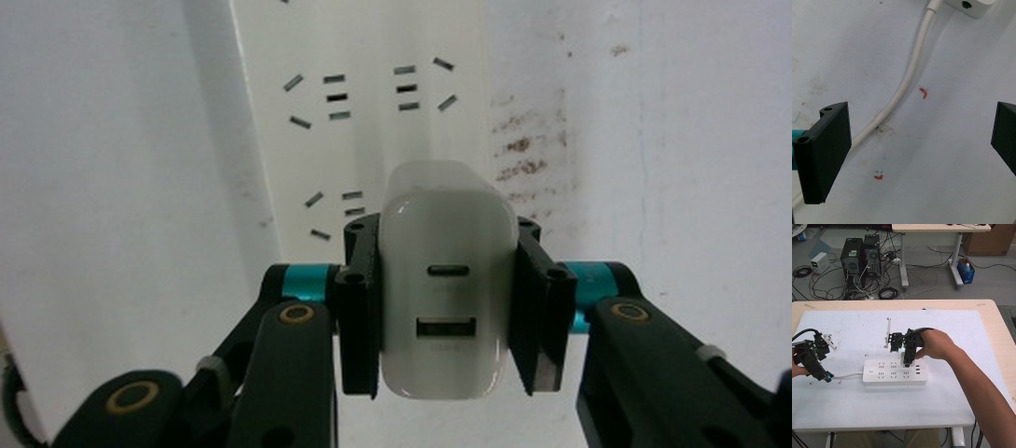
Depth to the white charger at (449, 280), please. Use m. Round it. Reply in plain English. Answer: 0.09m, roughly.
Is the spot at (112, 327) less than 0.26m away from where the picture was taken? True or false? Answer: True
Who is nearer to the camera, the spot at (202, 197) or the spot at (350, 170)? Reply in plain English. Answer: Pretty sure it's the spot at (350, 170).
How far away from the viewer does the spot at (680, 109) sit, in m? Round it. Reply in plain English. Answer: The spot at (680, 109) sits about 0.19m away.
